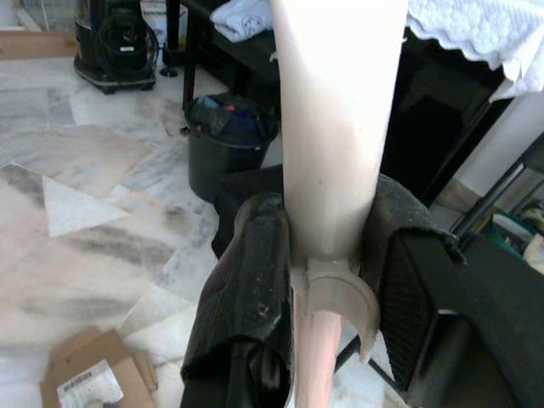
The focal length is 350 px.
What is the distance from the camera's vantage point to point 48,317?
0.799 metres

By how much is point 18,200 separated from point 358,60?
3.913 ft

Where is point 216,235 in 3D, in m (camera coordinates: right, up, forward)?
(-0.166, -0.101, 1.004)

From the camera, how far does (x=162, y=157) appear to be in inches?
49.41

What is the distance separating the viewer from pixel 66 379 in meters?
0.659

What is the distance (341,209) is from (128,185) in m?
1.157

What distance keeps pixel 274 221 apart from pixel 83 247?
101.1 cm

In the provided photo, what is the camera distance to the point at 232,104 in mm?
1079

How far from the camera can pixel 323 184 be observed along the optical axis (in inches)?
2.84

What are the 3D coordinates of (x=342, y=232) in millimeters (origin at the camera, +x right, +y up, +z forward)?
(16, -7, 78)

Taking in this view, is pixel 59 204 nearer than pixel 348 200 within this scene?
No

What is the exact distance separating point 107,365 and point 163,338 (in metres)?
0.151

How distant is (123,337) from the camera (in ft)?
2.632

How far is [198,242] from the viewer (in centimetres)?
102.7

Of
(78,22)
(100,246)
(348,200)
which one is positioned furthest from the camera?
(78,22)

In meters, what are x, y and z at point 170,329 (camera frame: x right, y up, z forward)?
(-0.251, -0.314, 0.838)

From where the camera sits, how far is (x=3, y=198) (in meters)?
0.982

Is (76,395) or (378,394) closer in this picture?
(76,395)

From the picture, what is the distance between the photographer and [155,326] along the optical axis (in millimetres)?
835

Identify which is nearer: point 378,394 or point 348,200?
point 348,200

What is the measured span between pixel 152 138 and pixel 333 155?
1356mm

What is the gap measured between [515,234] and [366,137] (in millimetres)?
1240

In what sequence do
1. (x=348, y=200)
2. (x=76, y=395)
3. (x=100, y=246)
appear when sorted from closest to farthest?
(x=348, y=200)
(x=76, y=395)
(x=100, y=246)
